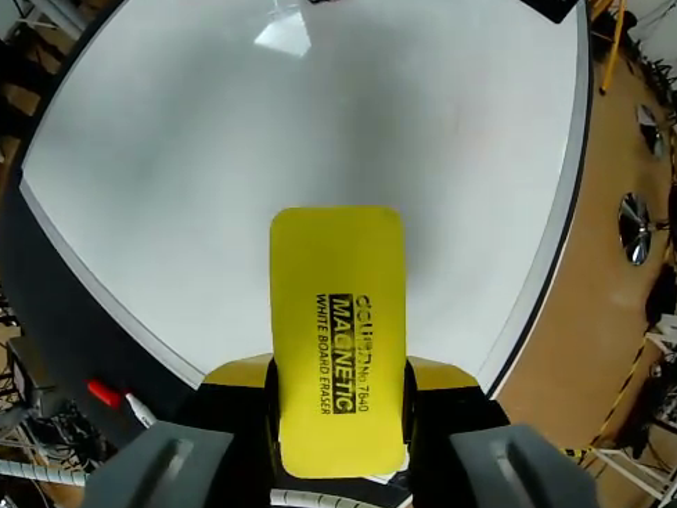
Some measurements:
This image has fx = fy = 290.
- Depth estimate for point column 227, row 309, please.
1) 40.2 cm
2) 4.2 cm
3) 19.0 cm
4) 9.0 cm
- 3
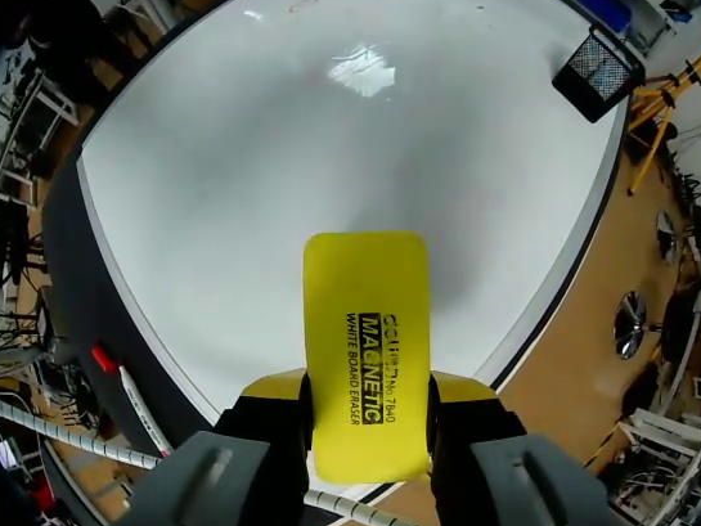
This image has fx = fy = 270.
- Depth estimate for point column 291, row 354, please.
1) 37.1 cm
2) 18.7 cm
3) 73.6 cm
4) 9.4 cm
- 2
